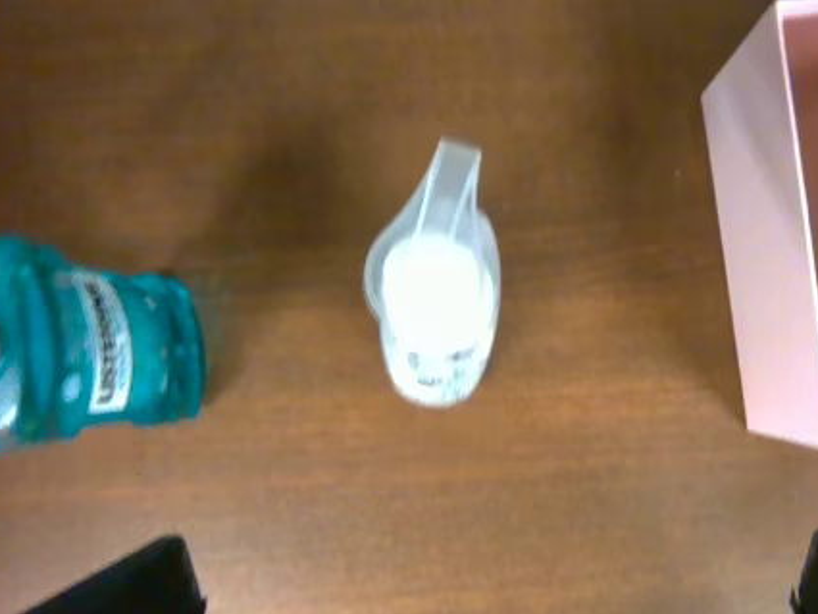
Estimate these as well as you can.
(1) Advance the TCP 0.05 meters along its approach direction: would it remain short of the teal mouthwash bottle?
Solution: yep
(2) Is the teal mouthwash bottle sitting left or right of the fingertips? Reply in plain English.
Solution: Going by the photo, left.
